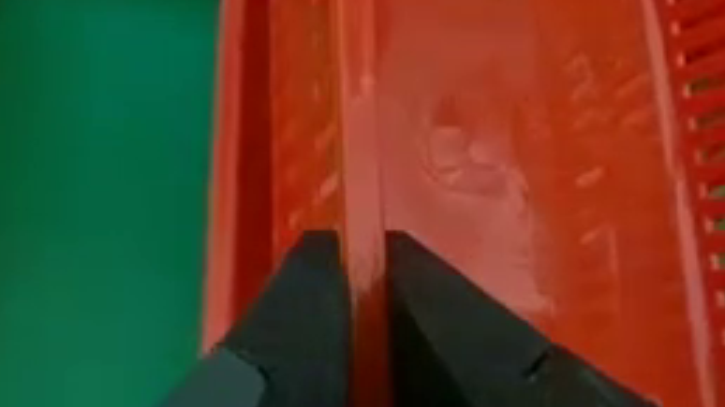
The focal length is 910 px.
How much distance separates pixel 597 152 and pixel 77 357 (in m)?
0.114

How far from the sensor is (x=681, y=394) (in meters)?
0.175

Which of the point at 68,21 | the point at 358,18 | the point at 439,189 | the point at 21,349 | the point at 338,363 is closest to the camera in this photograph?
the point at 338,363

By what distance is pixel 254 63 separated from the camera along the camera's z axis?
15.3cm

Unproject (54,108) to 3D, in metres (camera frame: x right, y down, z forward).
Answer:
(-0.074, -0.023, 0.211)

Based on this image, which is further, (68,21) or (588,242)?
(68,21)

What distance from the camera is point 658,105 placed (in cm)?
19.1

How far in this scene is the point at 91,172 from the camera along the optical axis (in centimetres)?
20.8

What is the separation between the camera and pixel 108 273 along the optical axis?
20.0 centimetres

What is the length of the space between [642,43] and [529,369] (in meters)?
0.137

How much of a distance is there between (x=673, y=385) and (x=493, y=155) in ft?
0.170

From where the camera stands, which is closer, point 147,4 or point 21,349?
point 21,349

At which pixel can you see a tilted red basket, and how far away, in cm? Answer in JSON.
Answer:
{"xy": [628, 82], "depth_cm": 19.0}

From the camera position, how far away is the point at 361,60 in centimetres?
10.0

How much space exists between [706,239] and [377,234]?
10.8cm

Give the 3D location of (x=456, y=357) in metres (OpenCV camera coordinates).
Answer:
(0.007, 0.012, 0.074)

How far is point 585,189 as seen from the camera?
178mm

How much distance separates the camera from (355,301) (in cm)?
9.1
